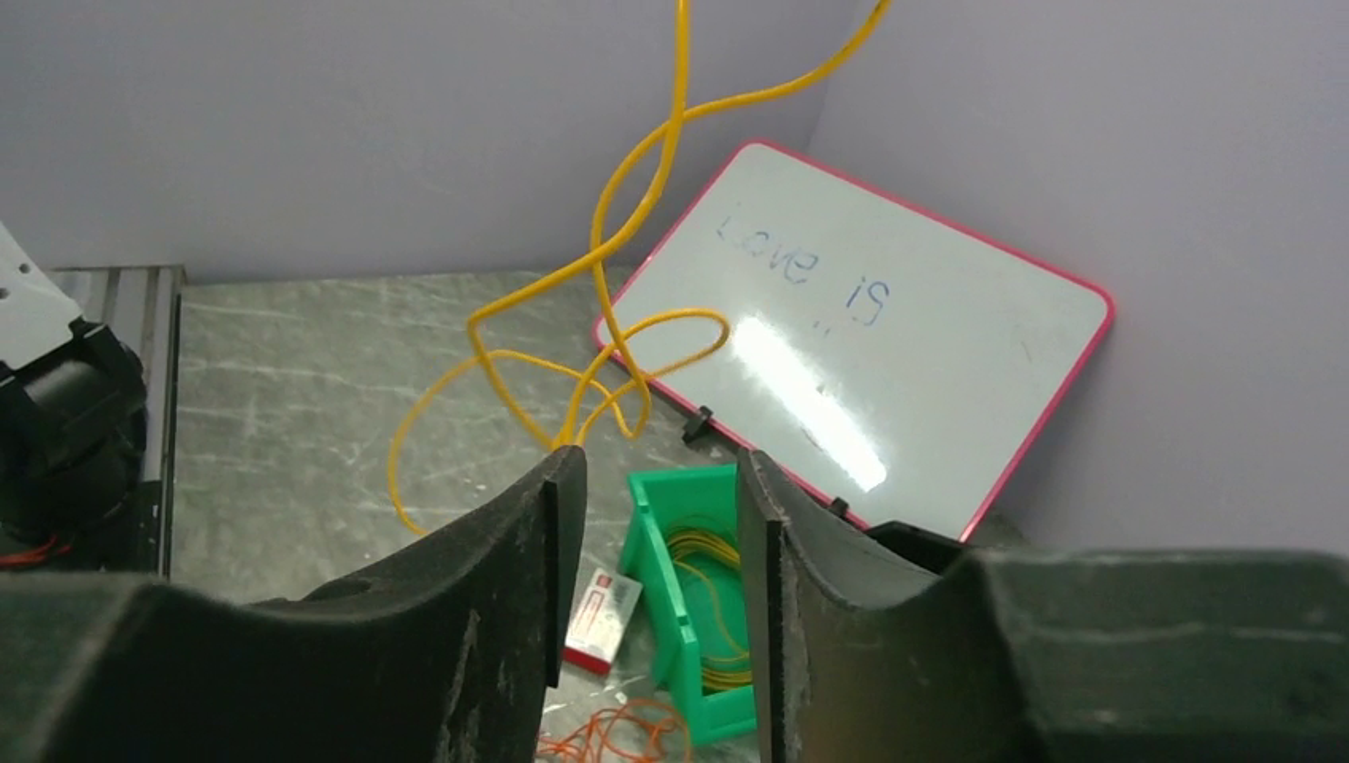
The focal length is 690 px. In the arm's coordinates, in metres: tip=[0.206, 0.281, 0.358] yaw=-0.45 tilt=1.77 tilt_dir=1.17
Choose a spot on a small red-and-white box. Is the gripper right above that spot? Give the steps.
Small red-and-white box: pixel (606, 604)
Where the gripper would land: below the picture
Offset right in the picture ≈ 0.036 m
Offset up in the picture ≈ 0.185 m
Picture right, in the arm's axes = (cos(yaw), sin(yaw)) = (cos(-0.45), sin(-0.45)) = (0.900, -0.435)
Picture up, in the arm's axes = (-sin(yaw), cos(yaw)) = (0.435, 0.900)
Move = offset right × picture right + offset up × picture up = 0.036 × (0.900, -0.435) + 0.185 × (0.435, 0.900) = (0.113, 0.151) m
Goal = tip + move = (0.206, 0.281) + (0.113, 0.151) = (0.319, 0.432) m
Distance to move = √(0.113² + 0.151²) = 0.189 m
Lined up (within 0.02 m)? 0.189 ≥ 0.02, so no
